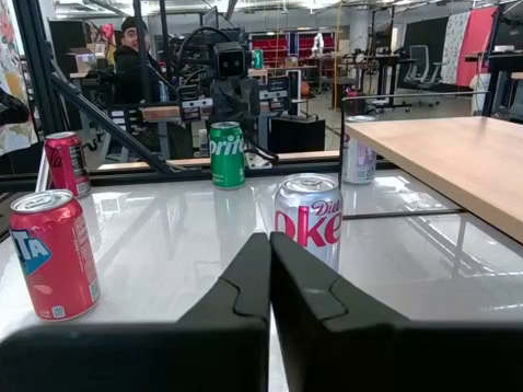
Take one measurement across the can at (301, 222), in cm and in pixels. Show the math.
Real span ~ 6.5 cm
Opposite edges: (274, 222), (341, 222)
Apparent span = 341 - 274 = 67 px
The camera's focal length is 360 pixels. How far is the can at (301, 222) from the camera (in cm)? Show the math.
Depth = focal length * real span / apparent span = 360 * 6.5 / 67 = 34.9 cm
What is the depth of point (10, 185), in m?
0.77
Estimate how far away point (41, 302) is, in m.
0.35
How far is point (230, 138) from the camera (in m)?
0.66
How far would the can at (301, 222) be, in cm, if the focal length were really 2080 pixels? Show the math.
Depth = focal length * real span / apparent span = 2080 * 6.5 / 67 = 201.8 cm
